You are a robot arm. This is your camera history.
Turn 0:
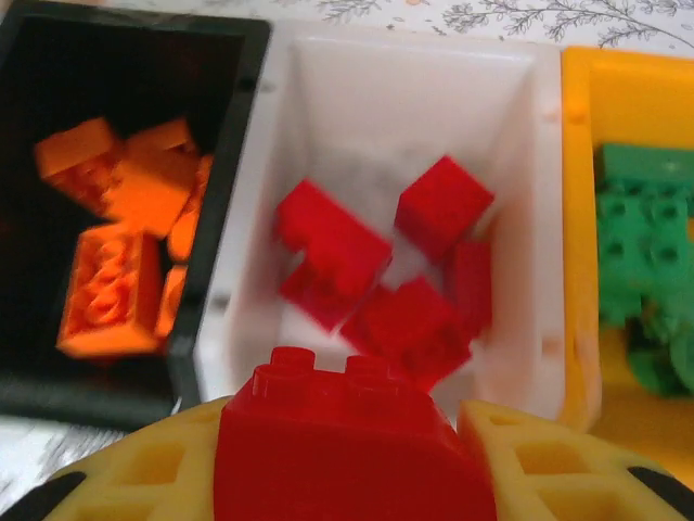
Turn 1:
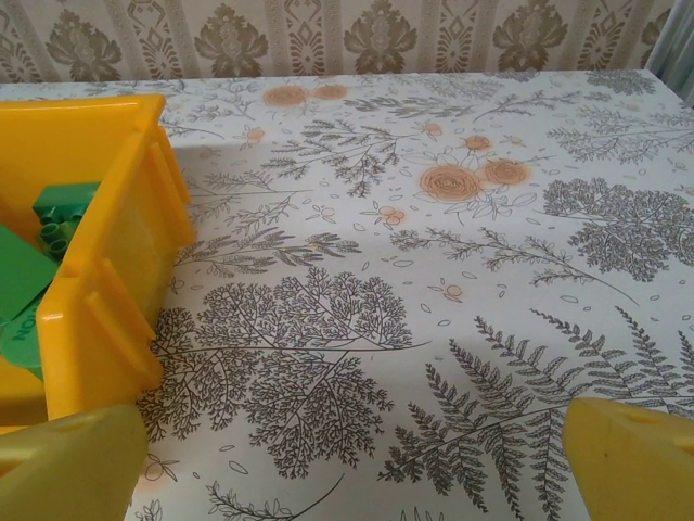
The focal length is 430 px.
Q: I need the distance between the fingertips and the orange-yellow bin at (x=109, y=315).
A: 3.9in
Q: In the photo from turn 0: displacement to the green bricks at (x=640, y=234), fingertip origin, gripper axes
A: right: 4.1in, up: 0.7in, forward: 2.7in
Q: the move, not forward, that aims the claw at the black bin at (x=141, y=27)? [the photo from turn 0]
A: left: 3.6in, up: 3.4in
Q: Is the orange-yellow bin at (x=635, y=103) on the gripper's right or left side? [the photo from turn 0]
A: right
